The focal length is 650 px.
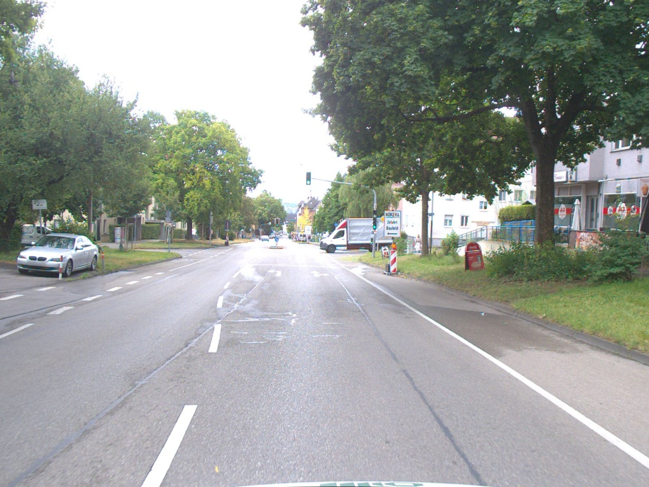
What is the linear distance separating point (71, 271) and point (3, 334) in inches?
589

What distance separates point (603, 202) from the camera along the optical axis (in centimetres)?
3305

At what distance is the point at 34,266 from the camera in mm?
24234

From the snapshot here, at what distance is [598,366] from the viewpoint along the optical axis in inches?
328

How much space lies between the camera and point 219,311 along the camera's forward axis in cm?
1470

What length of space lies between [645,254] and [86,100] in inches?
974

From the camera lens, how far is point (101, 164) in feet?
99.9

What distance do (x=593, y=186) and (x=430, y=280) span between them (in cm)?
1465

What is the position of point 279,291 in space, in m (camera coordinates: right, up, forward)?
(-1.43, -1.44, 20.76)

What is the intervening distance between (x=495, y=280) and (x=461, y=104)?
26.4 ft

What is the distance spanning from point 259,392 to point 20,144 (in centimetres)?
2509

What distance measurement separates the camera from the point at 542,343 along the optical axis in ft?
33.8

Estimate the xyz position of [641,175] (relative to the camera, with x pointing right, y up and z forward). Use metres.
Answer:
(14.50, 2.99, 29.71)

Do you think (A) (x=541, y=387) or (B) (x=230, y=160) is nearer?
(A) (x=541, y=387)

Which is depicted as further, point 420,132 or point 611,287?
point 420,132

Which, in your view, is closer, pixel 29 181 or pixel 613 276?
pixel 613 276

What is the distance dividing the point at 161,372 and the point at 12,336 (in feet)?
14.1

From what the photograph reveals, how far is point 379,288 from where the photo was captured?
22.7 m

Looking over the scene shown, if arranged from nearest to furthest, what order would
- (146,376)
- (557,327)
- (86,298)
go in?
1. (146,376)
2. (557,327)
3. (86,298)

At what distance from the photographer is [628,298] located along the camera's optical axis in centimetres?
1274

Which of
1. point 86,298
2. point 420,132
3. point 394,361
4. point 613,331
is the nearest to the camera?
point 394,361

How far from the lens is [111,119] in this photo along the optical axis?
2899 centimetres

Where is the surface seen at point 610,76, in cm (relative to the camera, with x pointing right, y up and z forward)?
(645, 358, 1464)
